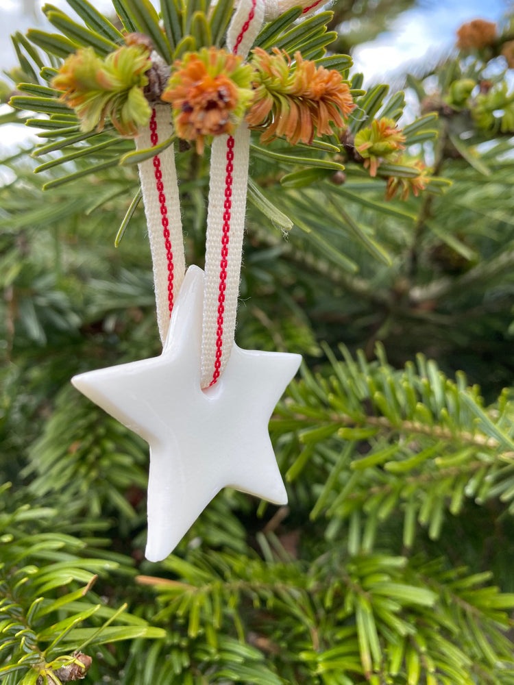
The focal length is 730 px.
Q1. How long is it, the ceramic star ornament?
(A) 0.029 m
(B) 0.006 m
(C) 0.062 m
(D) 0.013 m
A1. C

